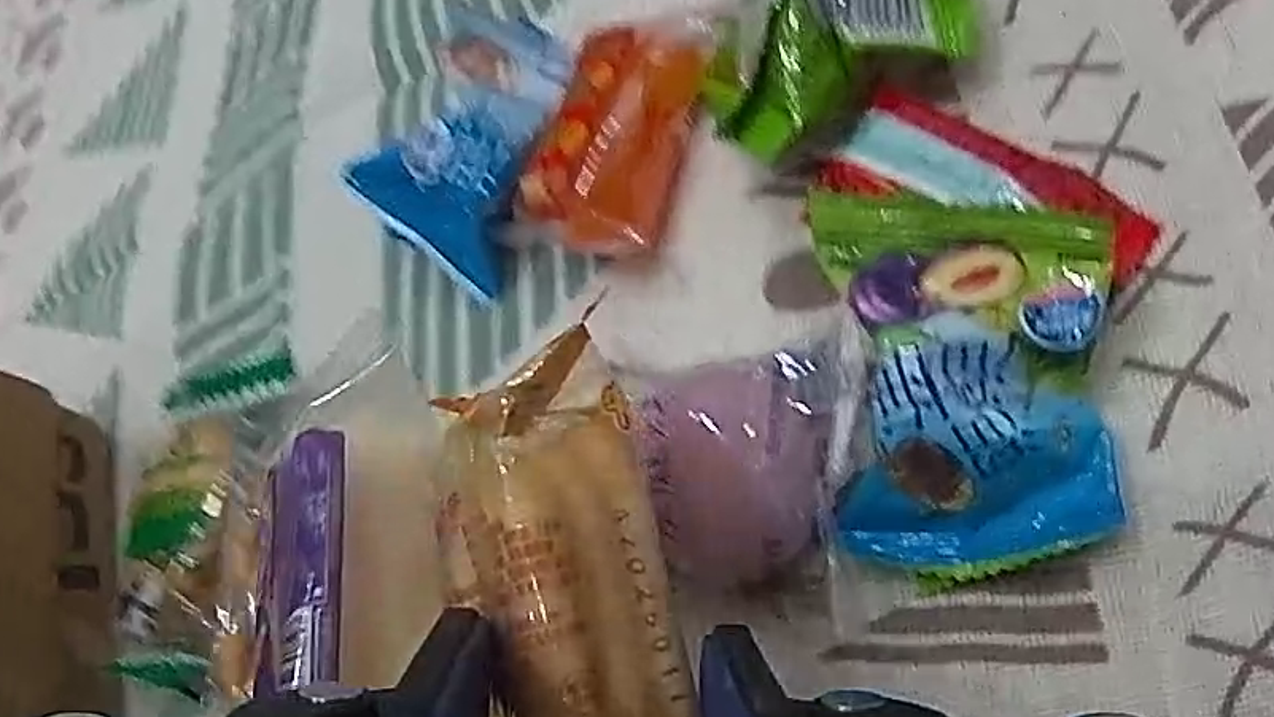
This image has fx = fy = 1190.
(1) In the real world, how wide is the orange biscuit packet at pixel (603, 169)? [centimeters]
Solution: Approx. 2.8 cm.
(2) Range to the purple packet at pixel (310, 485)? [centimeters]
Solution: Approx. 19.6 cm.
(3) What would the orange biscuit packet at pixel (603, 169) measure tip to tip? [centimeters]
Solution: Approx. 4.8 cm.
